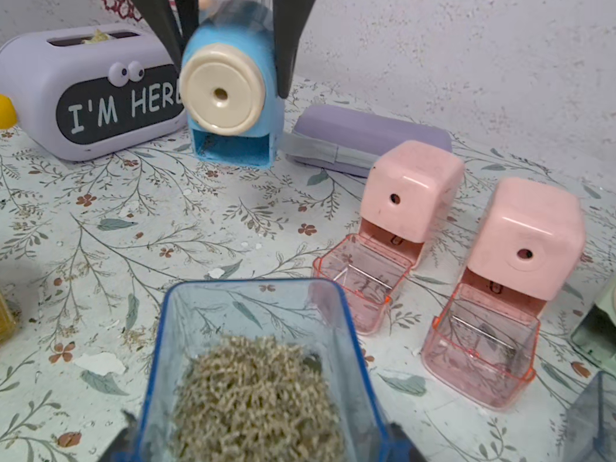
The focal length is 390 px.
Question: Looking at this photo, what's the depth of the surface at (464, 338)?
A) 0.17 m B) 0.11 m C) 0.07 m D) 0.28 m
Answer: D)

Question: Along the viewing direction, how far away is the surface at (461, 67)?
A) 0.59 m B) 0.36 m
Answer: A)

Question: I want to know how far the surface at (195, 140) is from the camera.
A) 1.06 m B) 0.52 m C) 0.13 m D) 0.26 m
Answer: D)

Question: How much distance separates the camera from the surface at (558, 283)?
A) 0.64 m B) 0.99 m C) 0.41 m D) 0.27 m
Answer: D)

